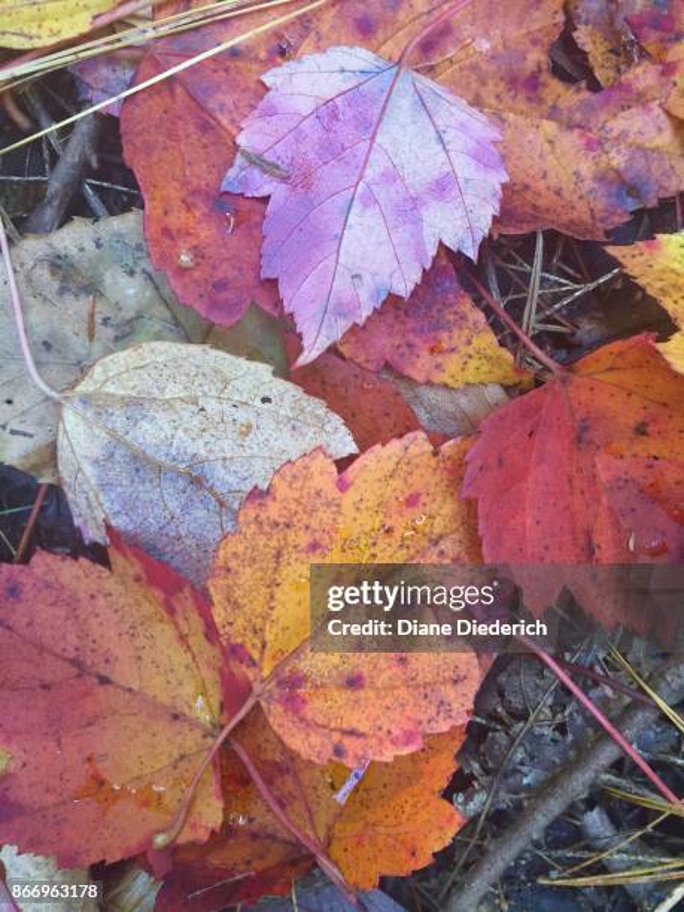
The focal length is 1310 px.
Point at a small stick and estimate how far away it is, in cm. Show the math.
Location: (64, 178)
Edge pixels: (38, 233), (94, 118)
Size in the image = √((94 − 38)² + (233 − 118)²) = 128 px
Physical size ≈ 2.8 cm
Distance = focal length × physical size ÷ size in the image = 1310 × 2.8 ÷ 128 = 28.7 cm
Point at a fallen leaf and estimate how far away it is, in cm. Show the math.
Location: (346, 531)
Edge pixels: (325, 760), (361, 456)
Size in the image = √((361 − 325)² + (760 − 456)²) = 306 px
Physical size ≈ 6.0 cm
Distance = focal length × physical size ÷ size in the image = 1310 × 6.0 ÷ 306 = 25.7 cm
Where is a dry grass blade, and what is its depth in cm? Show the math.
Location: (617, 845)
Edge pixels: (567, 874), (668, 815)
Size in the image = √((668 − 567)² + (874 − 815)²) = 117 px
Physical size ≈ 2.5 cm
Distance = focal length × physical size ÷ size in the image = 1310 × 2.5 ÷ 117 = 28.0 cm
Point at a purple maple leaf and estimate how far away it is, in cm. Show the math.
Location: (362, 185)
Edge pixels: (300, 361), (401, 69)
Size in the image = √((401 − 300)² + (361 − 69)²) = 309 px
Physical size ≈ 6.2 cm
Distance = focal length × physical size ÷ size in the image = 1310 × 6.2 ÷ 309 = 26.3 cm
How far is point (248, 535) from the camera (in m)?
0.256
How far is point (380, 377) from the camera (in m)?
0.275
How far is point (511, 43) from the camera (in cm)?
27.4
